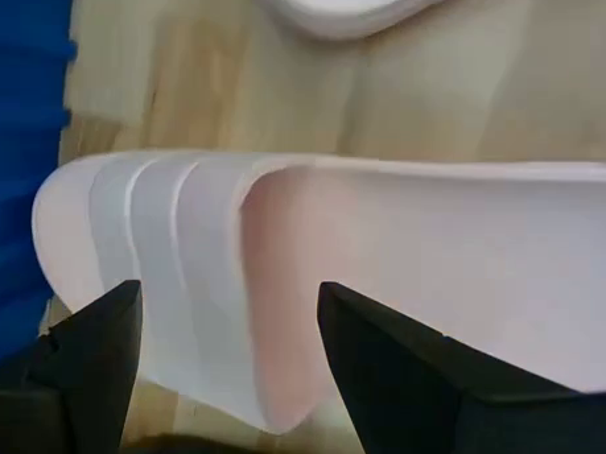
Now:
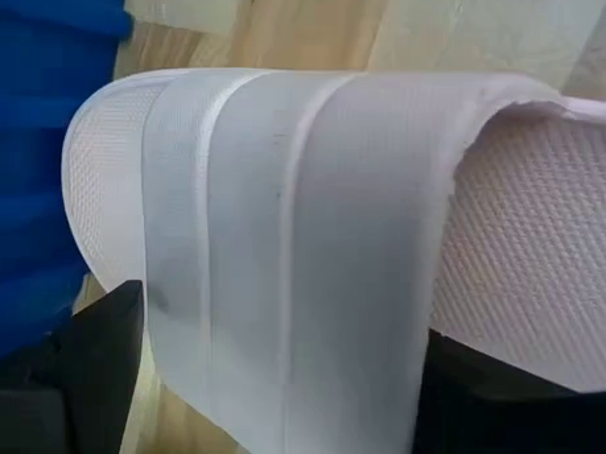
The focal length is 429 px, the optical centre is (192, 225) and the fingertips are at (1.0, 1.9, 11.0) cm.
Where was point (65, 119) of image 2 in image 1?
[25, 192]
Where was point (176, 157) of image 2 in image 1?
[111, 212]
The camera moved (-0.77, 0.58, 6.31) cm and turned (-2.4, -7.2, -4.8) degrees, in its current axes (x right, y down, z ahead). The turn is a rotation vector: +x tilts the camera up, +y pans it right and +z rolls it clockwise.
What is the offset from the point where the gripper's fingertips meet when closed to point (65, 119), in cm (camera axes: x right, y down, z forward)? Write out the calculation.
Match in image 1: (25, 192)
Lens distortion: small
With the camera's turn undone = (25, 192) rotated by (2.4, 7.2, 4.8) degrees = (88, 164)
Disparity in y = 164 - 119 = 45 px
Pixels from centre = 164 - 225 = -61 px
Depth = (focal length * move down - pixels from centre * move ahead) / disparity = (429 * 0.58 - (-61) * 6.31) / 45 = (248.82 - (-384.91)) / 45 = 633.73 / 45 = 14.1 cm
Right of the camera = (x - centre x) * depth / focal length = (65 - 192) * 14.1 / 429 = -4.2 cm
Down from the camera = (y - centre y) * depth / focal length = (119 - 225) * 14.1 / 429 = -3.5 cm
From the fingertips = (right, down, depth) - fingertips = (-4.2, -3.5, 14.1) - (1.0, 1.9, 11.0) = (-5.2, -5.4, 3.1) cm
Would closing now pinch that exact spot? no
